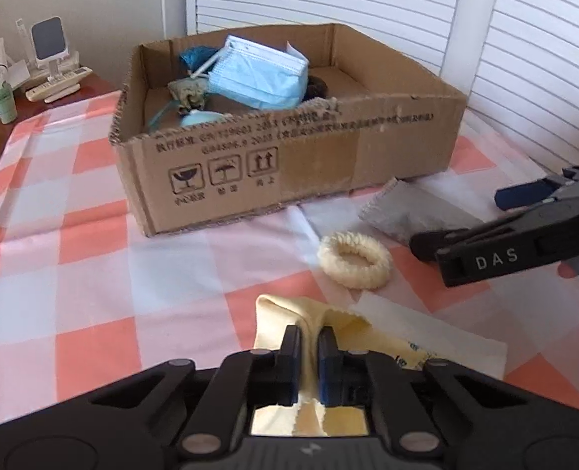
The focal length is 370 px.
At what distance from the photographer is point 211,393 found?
7.7 cm

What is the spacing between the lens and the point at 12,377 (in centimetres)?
16.2

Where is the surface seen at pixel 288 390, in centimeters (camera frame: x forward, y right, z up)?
(9.6, -0.1, -4.3)

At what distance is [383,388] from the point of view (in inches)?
3.12

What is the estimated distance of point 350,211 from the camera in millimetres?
269

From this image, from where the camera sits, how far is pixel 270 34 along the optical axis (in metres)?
0.40

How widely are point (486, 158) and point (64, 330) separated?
38.8cm

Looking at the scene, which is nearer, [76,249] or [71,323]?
[71,323]

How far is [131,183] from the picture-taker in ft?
0.67

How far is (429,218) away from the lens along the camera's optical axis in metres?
0.26

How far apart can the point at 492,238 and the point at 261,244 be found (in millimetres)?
144

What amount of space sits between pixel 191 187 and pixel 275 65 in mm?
152

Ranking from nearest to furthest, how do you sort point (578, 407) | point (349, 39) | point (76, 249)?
1. point (578, 407)
2. point (76, 249)
3. point (349, 39)

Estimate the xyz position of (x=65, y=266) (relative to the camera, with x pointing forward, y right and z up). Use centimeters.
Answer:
(22.4, -15.7, -2.0)

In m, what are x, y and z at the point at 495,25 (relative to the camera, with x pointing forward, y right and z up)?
(0.367, 0.261, 0.274)

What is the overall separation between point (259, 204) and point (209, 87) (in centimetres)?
15.2

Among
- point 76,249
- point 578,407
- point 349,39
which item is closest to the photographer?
point 578,407

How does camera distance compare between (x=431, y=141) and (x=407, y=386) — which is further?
(x=431, y=141)

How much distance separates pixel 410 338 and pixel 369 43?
0.32 meters

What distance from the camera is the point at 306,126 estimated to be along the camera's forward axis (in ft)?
0.73

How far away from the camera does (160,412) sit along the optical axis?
69 millimetres

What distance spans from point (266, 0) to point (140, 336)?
73.4 centimetres

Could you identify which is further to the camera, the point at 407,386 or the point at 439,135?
the point at 439,135
